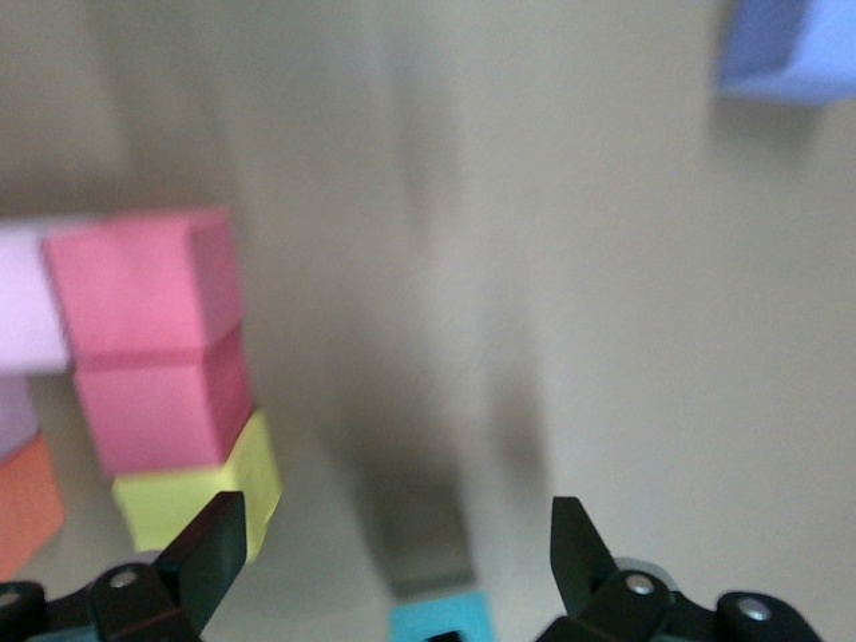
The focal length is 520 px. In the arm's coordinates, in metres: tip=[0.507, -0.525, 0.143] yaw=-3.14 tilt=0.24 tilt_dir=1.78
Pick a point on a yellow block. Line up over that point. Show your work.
Yellow block: pixel (158, 502)
Where the gripper would land: (401, 351)
Error right in the picture ~ -0.127 m
Error up in the picture ~ -0.056 m
Picture right, in the arm's axes = (cos(yaw), sin(yaw)) = (cos(-3.14), sin(-3.14)) = (-1.000, -0.002)
Picture up, in the arm's axes = (-sin(yaw), cos(yaw)) = (0.002, -1.000)
Move = error right * picture right + error up * picture up = -0.127 * (-1.000, -0.002) + (-0.056) * (0.002, -1.000) = (0.127, 0.056) m
New position = tip + move = (0.507, -0.525) + (0.127, 0.056) = (0.634, -0.469) m
Length of the move = sqrt(0.127**2 + 0.056**2) = 0.139 m
Already lined up (within 0.02 m)? 0.139 >= 0.02, so no
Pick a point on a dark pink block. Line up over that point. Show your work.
Dark pink block: pixel (174, 413)
Where the gripper would land: (401, 351)
Error right in the picture ~ -0.110 m
Error up in the picture ~ -0.006 m
Picture right, in the arm's axes = (cos(yaw), sin(yaw)) = (cos(-3.14), sin(-3.14)) = (-1.000, -0.002)
Picture up, in the arm's axes = (-sin(yaw), cos(yaw)) = (0.002, -1.000)
Move = error right * picture right + error up * picture up = -0.110 * (-1.000, -0.002) + (-0.006) * (0.002, -1.000) = (0.110, 0.006) m
New position = tip + move = (0.507, -0.525) + (0.110, 0.006) = (0.617, -0.519) m
Length of the move = sqrt(0.110**2 + 0.006**2) = 0.110 m
Already lined up (within 0.02 m)? 0.110 >= 0.02, so no
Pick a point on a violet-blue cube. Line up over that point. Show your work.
Violet-blue cube: pixel (789, 50)
Where the gripper would land: (401, 351)
Error right in the picture ~ 0.170 m
Error up in the picture ~ 0.151 m
Picture right, in the arm's axes = (cos(yaw), sin(yaw)) = (cos(-3.14), sin(-3.14)) = (-1.000, -0.002)
Picture up, in the arm's axes = (-sin(yaw), cos(yaw)) = (0.002, -1.000)
Move = error right * picture right + error up * picture up = 0.170 * (-1.000, -0.002) + 0.151 * (0.002, -1.000) = (-0.170, -0.151) m
New position = tip + move = (0.507, -0.525) + (-0.170, -0.151) = (0.337, -0.676) m
Length of the move = sqrt((-0.170)**2 + (-0.151)**2) = 0.227 m
Already lined up (within 0.02 m)? 0.227 >= 0.02, so no
